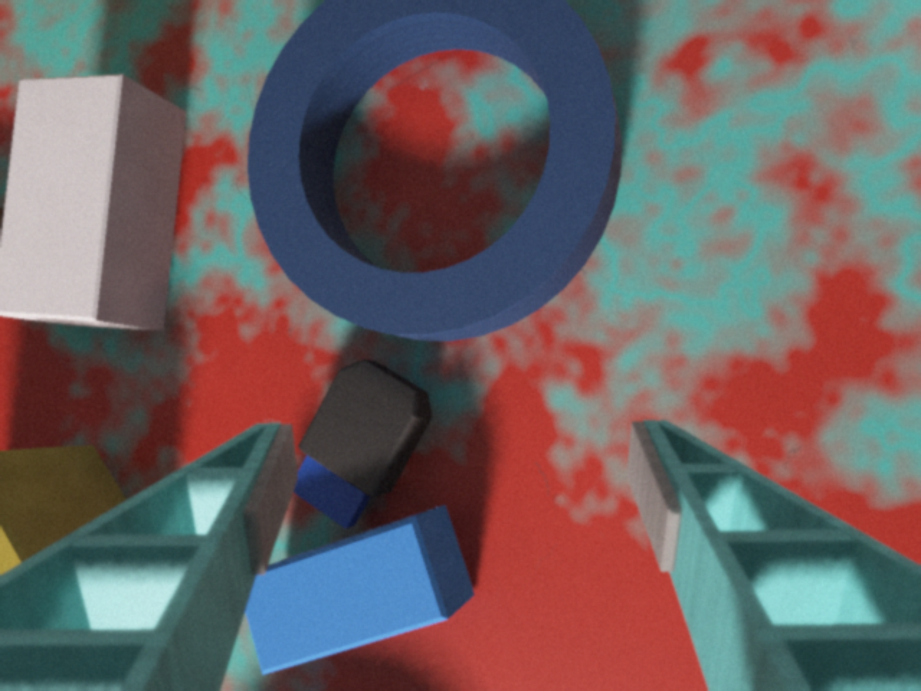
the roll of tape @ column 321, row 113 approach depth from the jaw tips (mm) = 157
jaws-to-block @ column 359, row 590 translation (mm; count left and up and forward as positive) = 28, -90, 73
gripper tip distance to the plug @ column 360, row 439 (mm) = 125
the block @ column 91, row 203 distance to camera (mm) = 238
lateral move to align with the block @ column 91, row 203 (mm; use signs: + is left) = 114
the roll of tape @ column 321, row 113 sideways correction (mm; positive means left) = 43
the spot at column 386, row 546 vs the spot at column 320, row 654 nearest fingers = spot at column 386, row 546
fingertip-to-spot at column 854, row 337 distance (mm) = 147
